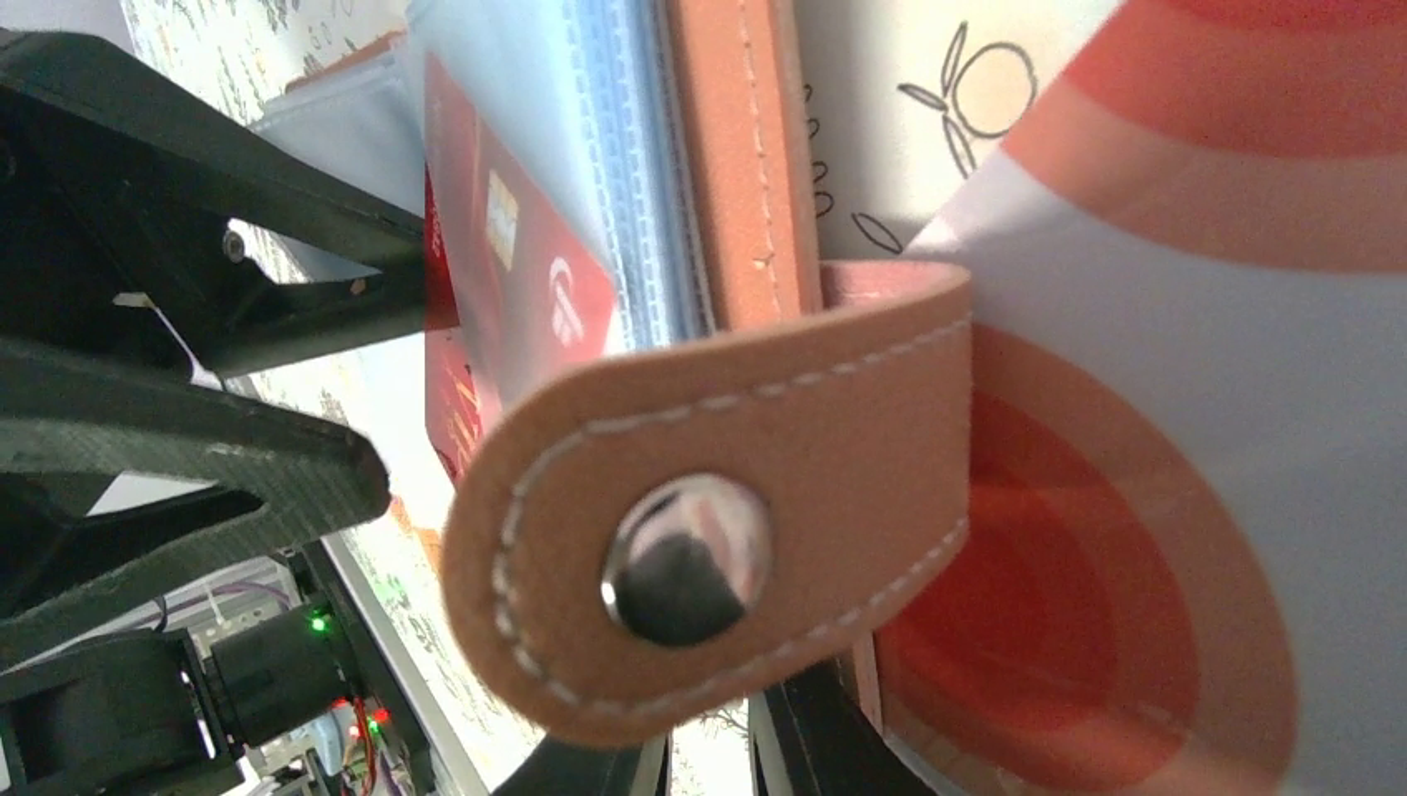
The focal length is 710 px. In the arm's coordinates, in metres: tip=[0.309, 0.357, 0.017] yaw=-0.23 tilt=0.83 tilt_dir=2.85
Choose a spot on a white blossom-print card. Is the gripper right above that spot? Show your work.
White blossom-print card: pixel (929, 70)
Where the gripper would land: (768, 626)
Error right in the picture ≈ 0.019 m
Error up in the picture ≈ 0.070 m
Picture right, in the arm's axes = (cos(yaw), sin(yaw)) = (cos(-0.23), sin(-0.23)) = (0.974, -0.228)
Picture up, in the arm's axes = (-sin(yaw), cos(yaw)) = (0.228, 0.974)
Move = error right · picture right + error up · picture up = 0.019 · (0.974, -0.228) + 0.070 · (0.228, 0.974) = (0.034, 0.064) m
Target = tip + move = (0.309, 0.357) + (0.034, 0.064) = (0.343, 0.421) m
Distance to move = √(0.034² + 0.064²) = 0.072 m
Lined up (within 0.02 m)? 0.072 ≥ 0.02, so no
